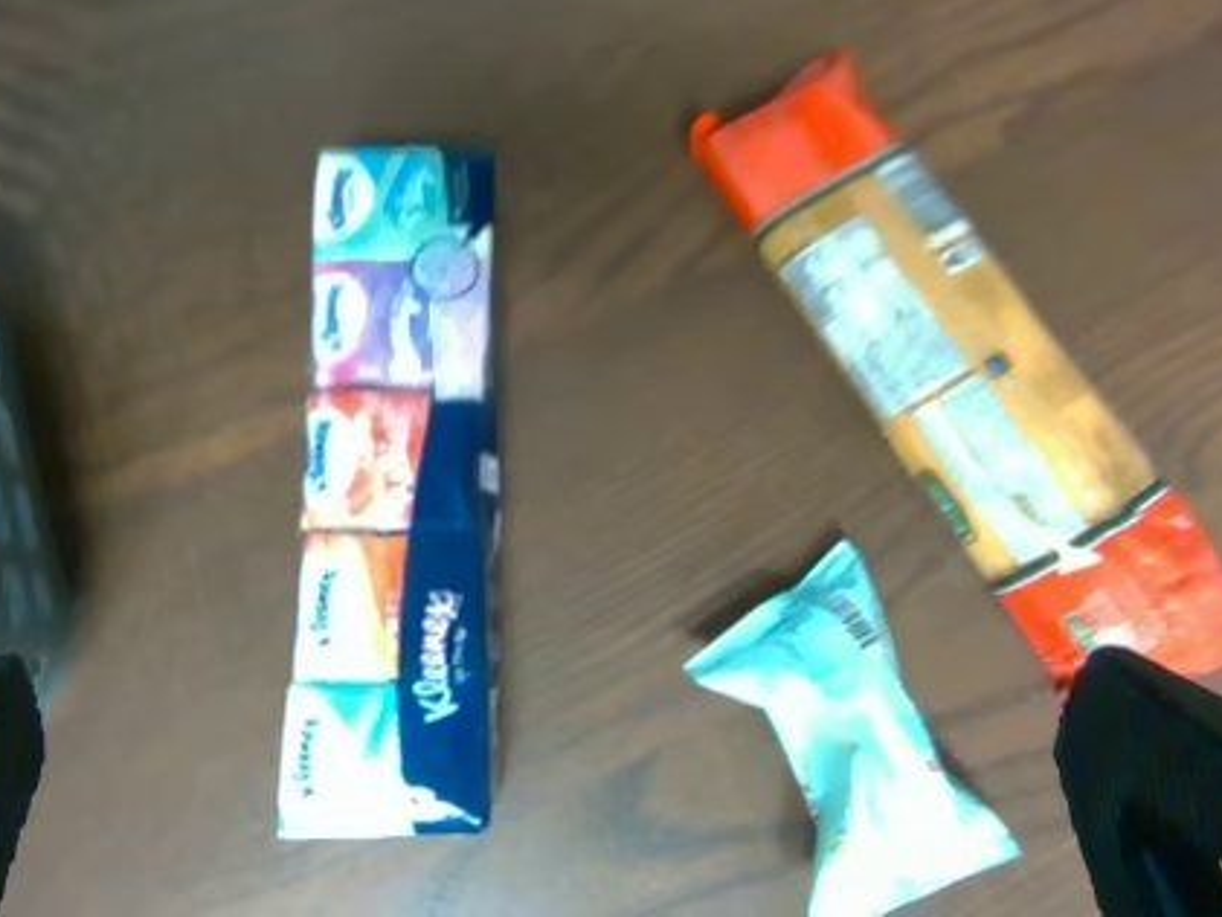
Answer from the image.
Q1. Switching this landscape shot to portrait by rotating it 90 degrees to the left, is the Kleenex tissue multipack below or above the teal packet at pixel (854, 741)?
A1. Below

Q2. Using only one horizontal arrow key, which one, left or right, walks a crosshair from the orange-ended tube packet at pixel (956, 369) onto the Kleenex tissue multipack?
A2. Left

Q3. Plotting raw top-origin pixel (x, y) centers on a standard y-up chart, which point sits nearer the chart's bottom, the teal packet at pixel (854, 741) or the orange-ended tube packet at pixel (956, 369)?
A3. The orange-ended tube packet

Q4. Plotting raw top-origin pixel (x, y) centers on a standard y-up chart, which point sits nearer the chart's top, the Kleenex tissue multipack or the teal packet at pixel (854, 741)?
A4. The teal packet

